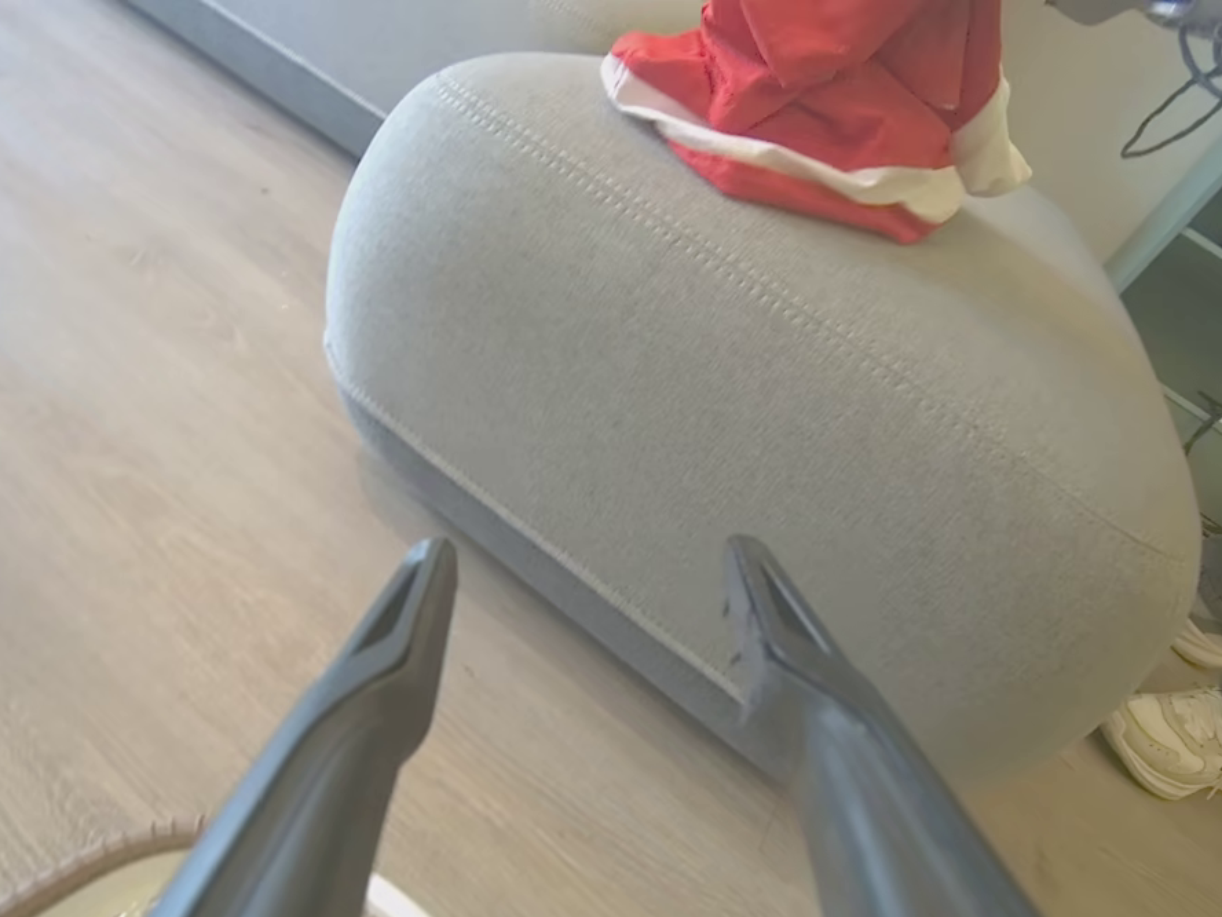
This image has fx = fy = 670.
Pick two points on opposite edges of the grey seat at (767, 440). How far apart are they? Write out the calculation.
True span: about 54.6 cm
Opposite edges: (326, 307), (1197, 570)
Span in the image = sqrt((1197 - 326)^2 + (570 - 307)^2) = 910 px
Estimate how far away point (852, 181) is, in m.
0.355
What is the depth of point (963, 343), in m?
0.345
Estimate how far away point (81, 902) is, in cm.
23.0
